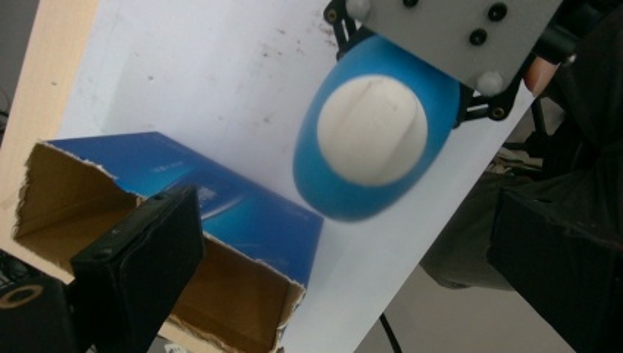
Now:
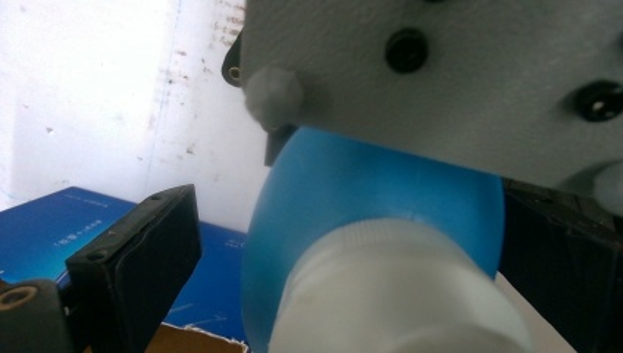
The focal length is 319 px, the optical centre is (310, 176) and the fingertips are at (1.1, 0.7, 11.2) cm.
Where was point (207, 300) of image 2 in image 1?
[273, 245]
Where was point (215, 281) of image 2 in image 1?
[277, 234]
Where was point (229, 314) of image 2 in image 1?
[291, 261]
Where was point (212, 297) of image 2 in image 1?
[276, 245]
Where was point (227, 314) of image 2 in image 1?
[289, 260]
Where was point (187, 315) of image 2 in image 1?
[256, 252]
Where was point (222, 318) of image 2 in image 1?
[285, 262]
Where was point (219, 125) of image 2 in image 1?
[298, 102]
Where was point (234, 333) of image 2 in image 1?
[295, 276]
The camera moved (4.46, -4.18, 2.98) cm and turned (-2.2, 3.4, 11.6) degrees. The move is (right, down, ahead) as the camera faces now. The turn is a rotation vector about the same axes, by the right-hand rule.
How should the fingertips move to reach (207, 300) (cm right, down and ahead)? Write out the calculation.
Match in image 1: (273, 245)
Lens distortion: small
With the camera's turn undone = (273, 245) rotated by (2.2, -3.4, -11.6) degrees = (268, 241)
Parallax in x = 268 − 207 = 61 px
Pixels from centre = 268 − 310 = -42 px
Depth = (focal length × move right − pixels from centre × move ahead) / parallax = (319 × 4.46 − (-42) × 2.98) / 61 = (1422.74 − (-125.16)) / 61 = 1547.9 / 61 = 25.4 cm
Right of the camera = (x − centre x) × depth / focal length = (207 − 310) × 25.4 / 319 = -8.2 cm
Down from the camera = (y − centre y) × depth / focal length = (300 − 176) × 25.4 / 319 = 9.9 cm
From the fingertips = (right, down, depth) − fingertips = (-8.2, 9.9, 25.4) − (1.1, 0.7, 11.2) = (-9.3, 9.2, 14.2) cm
Would the fingertips close on that exact spot? no
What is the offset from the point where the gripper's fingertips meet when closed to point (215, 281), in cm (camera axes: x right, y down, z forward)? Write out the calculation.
Match in image 1: (277, 234)
Lens distortion: small
With the camera's turn undone = (277, 234) rotated by (2.2, -3.4, -11.6) degrees = (269, 229)
Parallax in x = 269 − 215 = 54 px
Pixels from centre = 269 − 310 = -41 px
Depth = (focal length × move right − pixels from centre × move ahead) / parallax = (319 × 4.46 − (-41) × 2.98) / 54 = (1422.74 − (-122.18)) / 54 = 1544.92 / 54 = 28.6 cm
Right of the camera = (x − centre x) × depth / focal length = (215 − 310) × 28.6 / 319 = -8.5 cm
Down from the camera = (y − centre y) × depth / focal length = (281 − 176) × 28.6 / 319 = 9.4 cm
From the fingertips = (right, down, depth) − fingertips = (-8.5, 9.4, 28.6) − (1.1, 0.7, 11.2) = (-9.6, 8.7, 17.4) cm
Would the fingertips close on that exact spot? no
